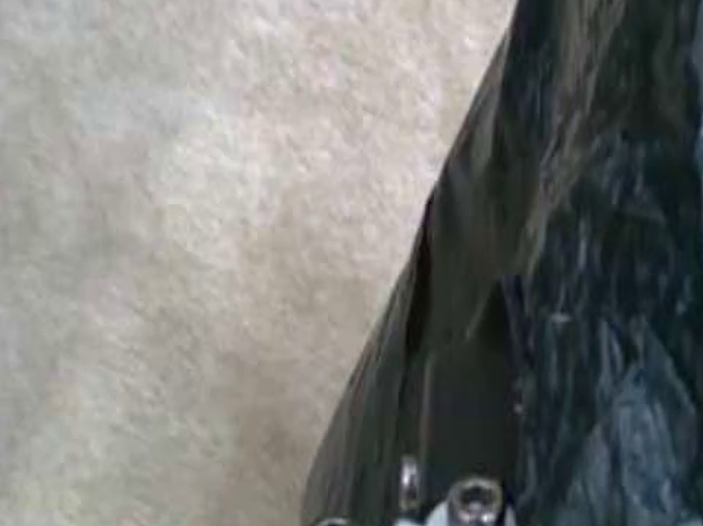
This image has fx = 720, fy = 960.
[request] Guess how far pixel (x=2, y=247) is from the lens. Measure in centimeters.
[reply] 42.4 centimeters.
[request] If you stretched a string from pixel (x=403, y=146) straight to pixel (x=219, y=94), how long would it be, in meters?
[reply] 0.142 meters.
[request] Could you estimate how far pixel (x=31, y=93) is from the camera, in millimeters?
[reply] 468 millimeters.
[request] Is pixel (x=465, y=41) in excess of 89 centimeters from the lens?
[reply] No.
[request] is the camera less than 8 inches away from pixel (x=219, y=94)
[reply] No.
